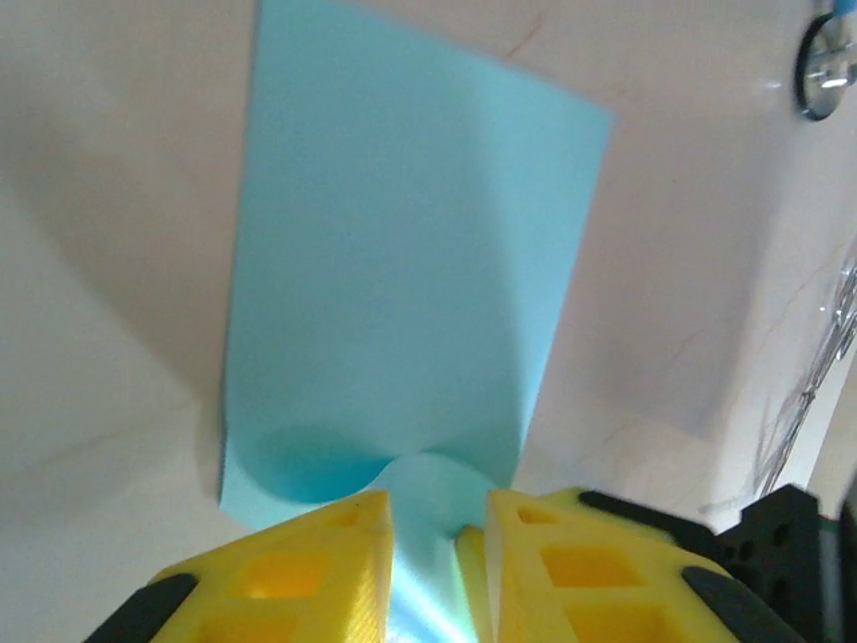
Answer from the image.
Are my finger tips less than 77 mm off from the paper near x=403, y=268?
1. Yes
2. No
1.
